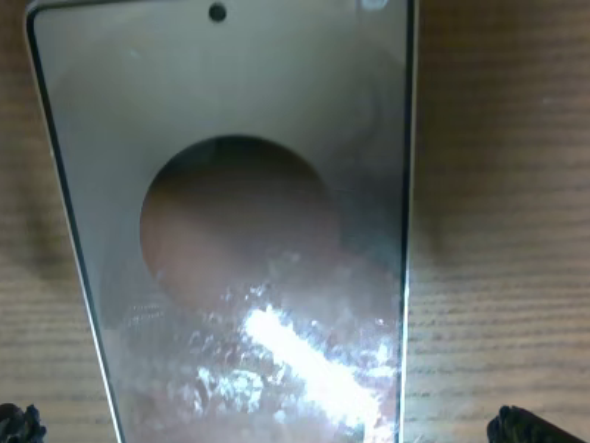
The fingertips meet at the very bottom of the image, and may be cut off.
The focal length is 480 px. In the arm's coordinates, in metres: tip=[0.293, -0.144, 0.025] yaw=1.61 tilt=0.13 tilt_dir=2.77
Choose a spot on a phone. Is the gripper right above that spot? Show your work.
Phone: at (228, 105)
Spot straight below the gripper: (255, 368)
Offset right in the picture ≈ -0.007 m
Offset up in the picture ≈ 0.061 m
Picture right, in the arm's axes = (cos(yaw), sin(yaw)) = (cos(1.61), sin(1.61)) = (-0.039, 0.999)
Picture up, in the arm's axes = (-sin(yaw), cos(yaw)) = (-0.999, -0.039)
Move = offset right · picture right + offset up · picture up = -0.007 · (-0.039, 0.999) + 0.061 · (-0.999, -0.039) = (-0.061, -0.009) m
New position = tip + move = (0.293, -0.144) + (-0.061, -0.009) = (0.232, -0.153) m
Length of the move = √((-0.061)² + (-0.009)²) = 0.062 m
Lined up (within 0.02 m)? 0.062 ≥ 0.02, so no
